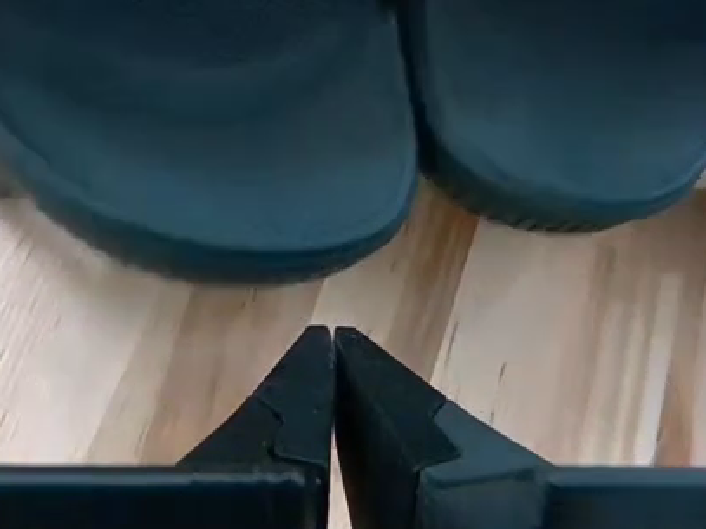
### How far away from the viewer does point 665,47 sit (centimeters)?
Around 14.9 centimeters

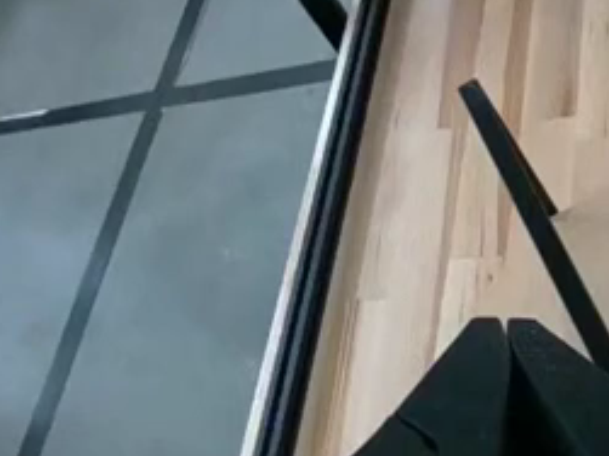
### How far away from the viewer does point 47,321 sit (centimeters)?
Around 227.1 centimeters

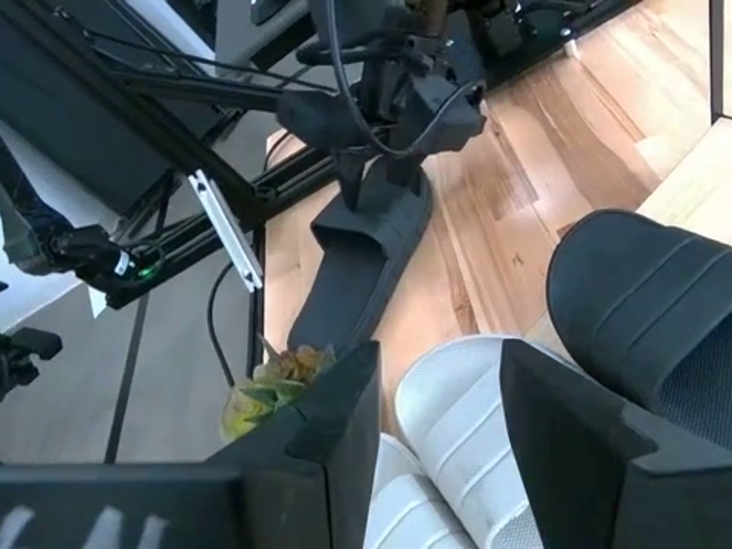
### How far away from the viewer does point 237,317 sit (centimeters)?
Around 58.6 centimeters

